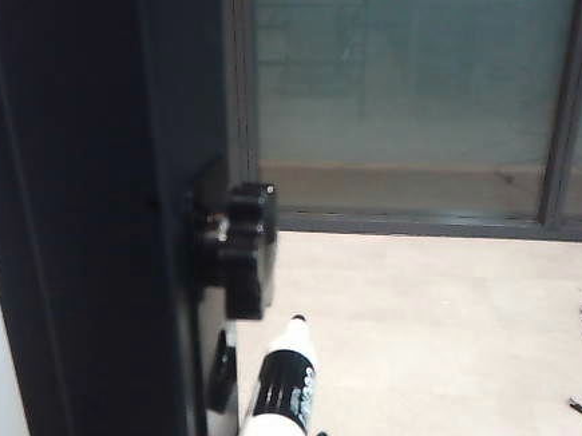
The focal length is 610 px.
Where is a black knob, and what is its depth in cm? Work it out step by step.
Location: (238, 236)
Edges: (238, 185), (238, 318)
Apparent span = 318 − 185 = 133 px
Actual span ≈ 2.2 cm
Depth = focal length × actual span / apparent span = 610 × 2.2 / 133 = 10.1 cm
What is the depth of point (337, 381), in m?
1.490
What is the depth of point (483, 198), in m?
2.126
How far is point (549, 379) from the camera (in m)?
1.479
